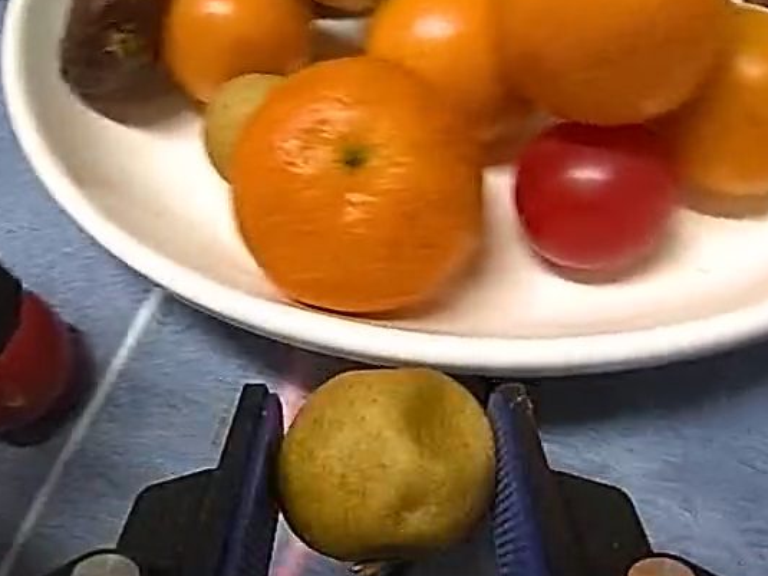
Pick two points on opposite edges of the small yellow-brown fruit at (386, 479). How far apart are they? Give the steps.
Actual size ≈ 2.5 cm
Endpoints: (386, 369), (386, 565)
Size in pixels = 565 - 369 = 196 px
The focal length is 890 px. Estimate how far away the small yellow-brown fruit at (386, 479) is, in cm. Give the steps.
Depth = focal length · actual size / size in pixels = 890 · 2.5 / 196 = 11.4 cm
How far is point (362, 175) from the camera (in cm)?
13.9
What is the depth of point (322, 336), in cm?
13.2
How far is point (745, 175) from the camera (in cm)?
15.3
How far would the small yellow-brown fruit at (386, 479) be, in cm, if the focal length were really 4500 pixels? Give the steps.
Depth = focal length · actual size / size in pixels = 4500 · 2.5 / 196 = 57.4 cm
